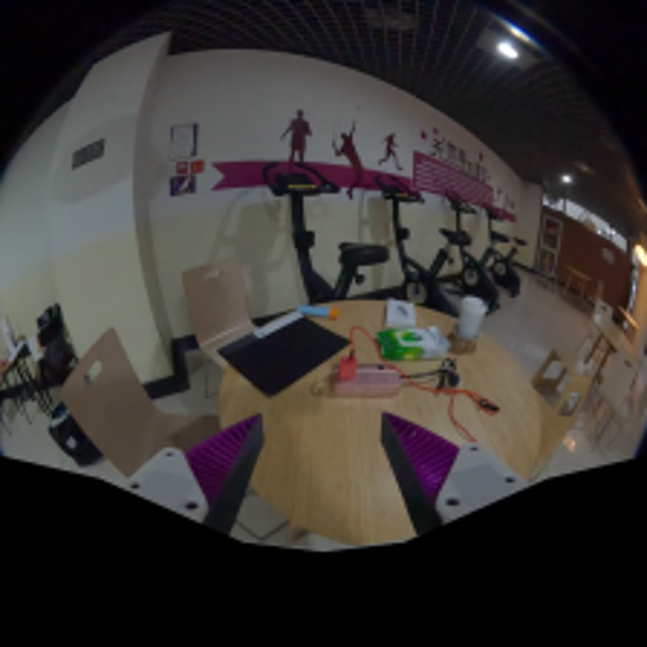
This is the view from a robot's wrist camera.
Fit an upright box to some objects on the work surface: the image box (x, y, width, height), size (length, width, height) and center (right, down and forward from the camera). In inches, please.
1. pink power strip: [332, 364, 69, 35]; [6.4, 2.7, 1.4]; [3.9, 5.6, 22.9] in

